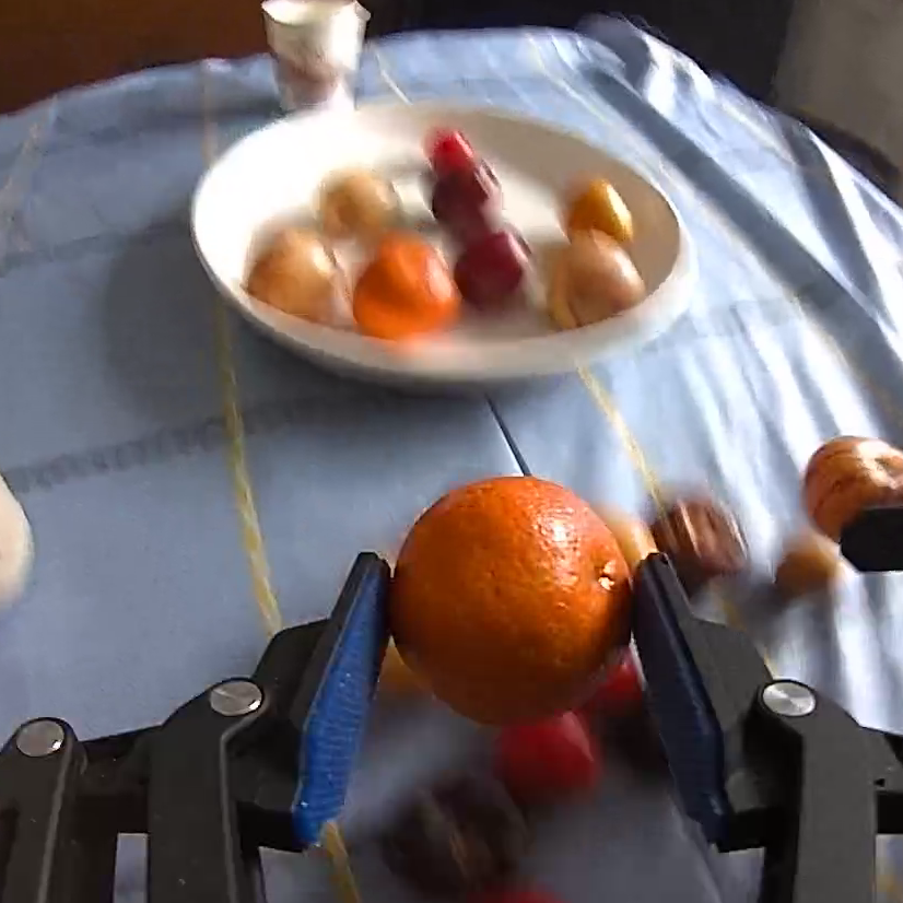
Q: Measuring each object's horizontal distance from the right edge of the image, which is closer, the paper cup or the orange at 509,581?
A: The orange
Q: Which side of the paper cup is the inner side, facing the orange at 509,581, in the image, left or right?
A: Right
